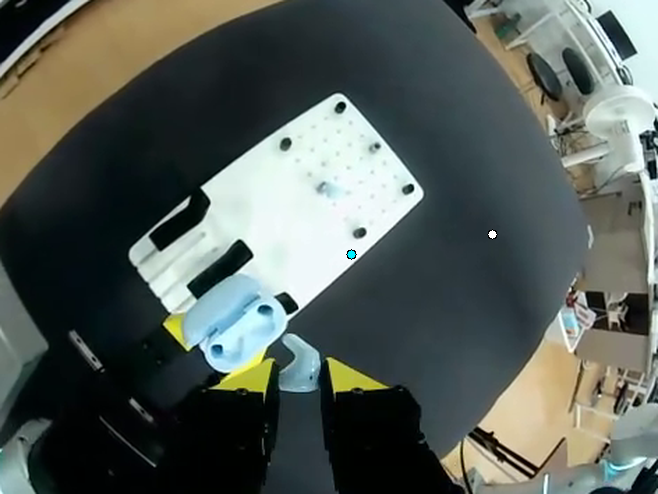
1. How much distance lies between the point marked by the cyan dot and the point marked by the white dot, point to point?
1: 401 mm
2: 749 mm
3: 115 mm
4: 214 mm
4: 214 mm
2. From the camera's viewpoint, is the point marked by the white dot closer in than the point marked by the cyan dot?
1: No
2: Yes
1: No
